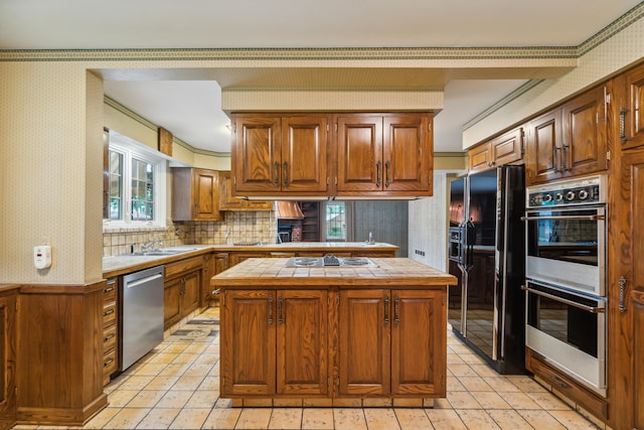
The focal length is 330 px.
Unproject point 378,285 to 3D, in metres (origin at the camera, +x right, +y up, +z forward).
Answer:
(0.37, -0.46, 2.17)

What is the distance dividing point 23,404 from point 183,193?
3146 mm

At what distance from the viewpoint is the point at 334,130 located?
8.46 feet

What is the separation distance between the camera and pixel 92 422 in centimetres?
208

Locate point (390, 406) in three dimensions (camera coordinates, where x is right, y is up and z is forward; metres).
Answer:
(0.46, -1.28, 2.22)

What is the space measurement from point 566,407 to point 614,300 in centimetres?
87

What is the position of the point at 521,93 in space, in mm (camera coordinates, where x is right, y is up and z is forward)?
(1648, 1005, 2732)

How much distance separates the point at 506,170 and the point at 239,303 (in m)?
2.32

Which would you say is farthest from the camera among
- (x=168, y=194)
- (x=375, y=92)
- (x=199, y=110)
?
(x=168, y=194)

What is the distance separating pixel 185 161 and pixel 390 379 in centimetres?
398

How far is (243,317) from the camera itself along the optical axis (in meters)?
2.18

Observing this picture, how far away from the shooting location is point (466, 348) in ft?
10.8

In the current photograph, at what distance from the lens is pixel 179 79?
2365 mm

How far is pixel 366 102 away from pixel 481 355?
247 cm

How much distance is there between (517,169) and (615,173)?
0.81 metres

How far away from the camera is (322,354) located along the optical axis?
2.18m

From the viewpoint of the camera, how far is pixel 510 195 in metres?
2.69

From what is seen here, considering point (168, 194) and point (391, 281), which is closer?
point (391, 281)

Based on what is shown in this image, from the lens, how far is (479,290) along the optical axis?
3.00m

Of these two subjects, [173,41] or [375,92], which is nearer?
[173,41]

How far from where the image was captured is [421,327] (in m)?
2.19

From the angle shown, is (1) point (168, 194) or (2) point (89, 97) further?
(1) point (168, 194)

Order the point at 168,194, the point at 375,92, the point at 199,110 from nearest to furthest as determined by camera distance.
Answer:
the point at 375,92 → the point at 199,110 → the point at 168,194
